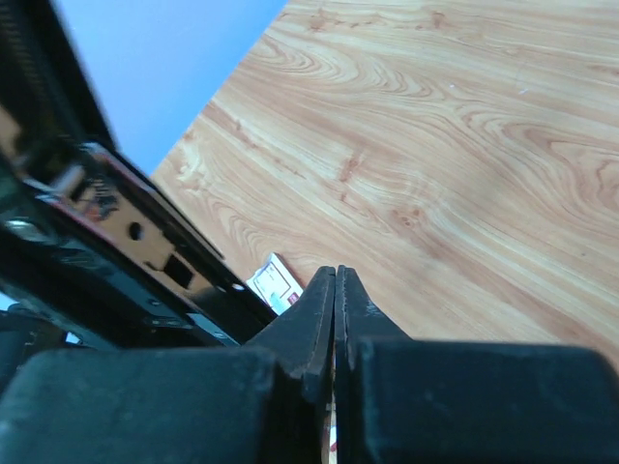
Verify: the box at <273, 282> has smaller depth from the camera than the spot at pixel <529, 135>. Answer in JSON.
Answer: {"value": false}
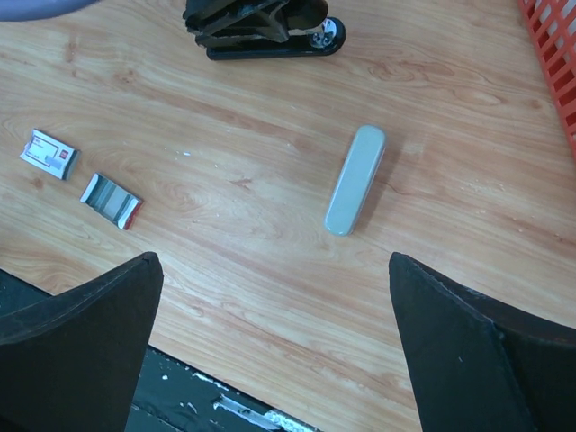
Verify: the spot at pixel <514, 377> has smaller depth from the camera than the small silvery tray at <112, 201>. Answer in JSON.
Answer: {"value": true}
